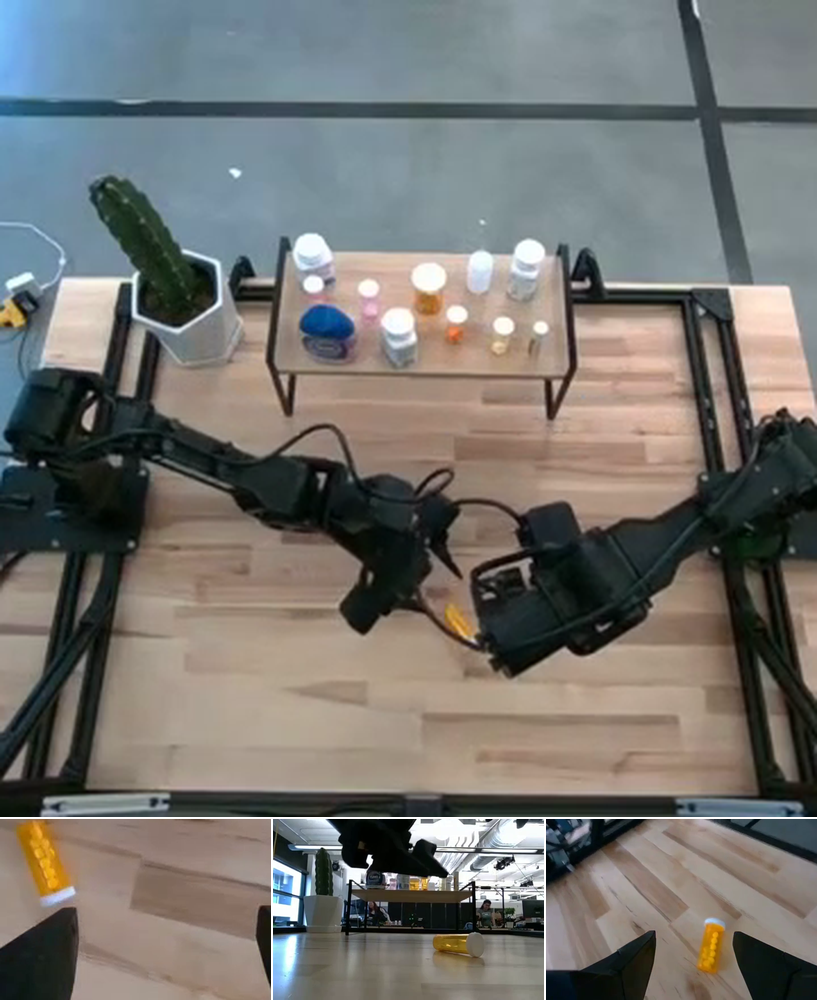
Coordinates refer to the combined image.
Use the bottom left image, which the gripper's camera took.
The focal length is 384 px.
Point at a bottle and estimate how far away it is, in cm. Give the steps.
Pixel: (41, 860)
Opposite edges: (28, 867), (58, 855)
Size in pixels = sqrt((58 - 28)**2 + (867 - 855)**2) = 32 px
Real size ~ 2.3 cm
Distance from the camera = focal length * real size / size in pixels = 384 * 2.3 / 32 = 27.6 cm
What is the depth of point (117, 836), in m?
0.29
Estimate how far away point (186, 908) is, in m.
0.29
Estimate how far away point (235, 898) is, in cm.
29.3
